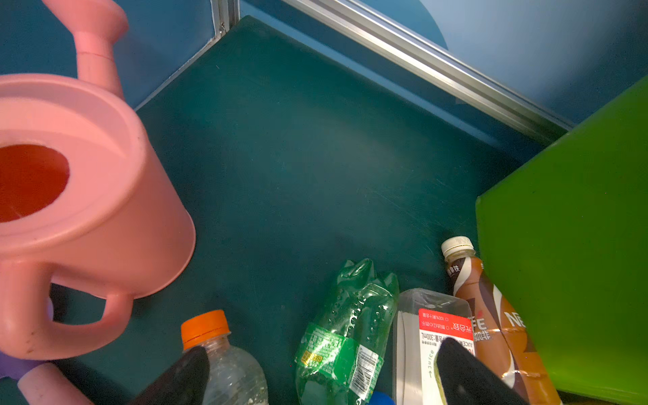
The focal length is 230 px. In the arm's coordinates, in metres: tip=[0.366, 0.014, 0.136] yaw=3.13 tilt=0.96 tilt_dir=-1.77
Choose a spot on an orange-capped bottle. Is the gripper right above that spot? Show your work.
Orange-capped bottle: pixel (224, 361)
Going straight down, the gripper lands at: (280, 353)
Offset right in the image ≈ -0.042 m
Offset up in the image ≈ -0.004 m
Image right, in the arm's axes = (cos(yaw), sin(yaw)) = (cos(3.13), sin(3.13)) = (-1.000, 0.012)
Image up, in the arm's axes = (-sin(yaw), cos(yaw)) = (-0.012, -1.000)
Move = offset right · image right + offset up · image up = -0.042 · (-1.000, 0.012) + (-0.004) · (-0.012, -1.000) = (0.042, 0.003) m
Goal = tip + move = (0.366, 0.014) + (0.042, 0.003) = (0.408, 0.017) m
Distance to move = √(0.042² + 0.003²) = 0.042 m
Lined up (within 0.02 m)? 0.042 ≥ 0.02, so no
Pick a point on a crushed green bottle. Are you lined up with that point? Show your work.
Crushed green bottle: pixel (350, 326)
Going straight down, the gripper lands at: (280, 353)
Offset right in the image ≈ 0.051 m
Offset up in the image ≈ 0.018 m
Image right, in the arm's axes = (cos(yaw), sin(yaw)) = (cos(3.13), sin(3.13)) = (-1.000, 0.012)
Image up, in the arm's axes = (-sin(yaw), cos(yaw)) = (-0.012, -1.000)
Move = offset right · image right + offset up · image up = 0.051 · (-1.000, 0.012) + 0.018 · (-0.012, -1.000) = (-0.051, -0.017) m
Goal = tip + move = (0.366, 0.014) + (-0.051, -0.017) = (0.315, -0.003) m
Distance to move = √((-0.051)² + (-0.017)²) = 0.054 m
Lined up (within 0.02 m)? 0.054 ≥ 0.02, so no
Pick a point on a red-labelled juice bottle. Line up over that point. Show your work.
Red-labelled juice bottle: pixel (431, 336)
Going straight down, the gripper lands at: (280, 353)
Offset right in the image ≈ 0.125 m
Offset up in the image ≈ 0.010 m
Image right, in the arm's axes = (cos(yaw), sin(yaw)) = (cos(3.13), sin(3.13)) = (-1.000, 0.012)
Image up, in the arm's axes = (-sin(yaw), cos(yaw)) = (-0.012, -1.000)
Move = offset right · image right + offset up · image up = 0.125 · (-1.000, 0.012) + 0.010 · (-0.012, -1.000) = (-0.125, -0.009) m
Goal = tip + move = (0.366, 0.014) + (-0.125, -0.009) = (0.241, 0.005) m
Distance to move = √((-0.125)² + (-0.009)²) = 0.125 m
Lined up to begin with (within 0.02 m)? 0.125 ≥ 0.02, so no
